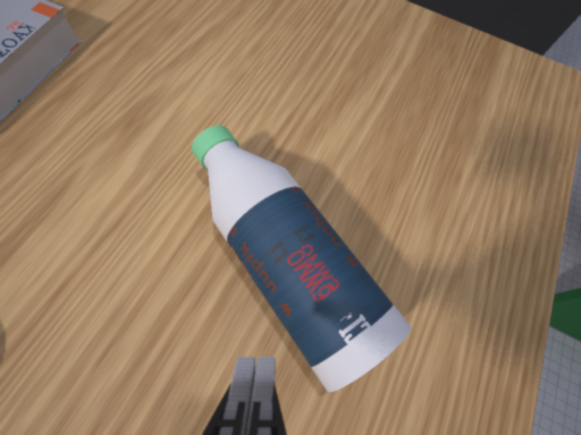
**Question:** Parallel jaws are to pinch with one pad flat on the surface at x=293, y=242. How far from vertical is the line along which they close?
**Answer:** 7 degrees

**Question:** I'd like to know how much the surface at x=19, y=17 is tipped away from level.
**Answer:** 0 degrees

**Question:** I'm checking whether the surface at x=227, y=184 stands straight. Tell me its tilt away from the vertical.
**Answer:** 52 degrees

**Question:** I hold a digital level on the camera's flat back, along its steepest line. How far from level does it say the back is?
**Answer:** 24 degrees

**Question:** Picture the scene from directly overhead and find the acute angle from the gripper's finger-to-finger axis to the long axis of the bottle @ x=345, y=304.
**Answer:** 54 degrees

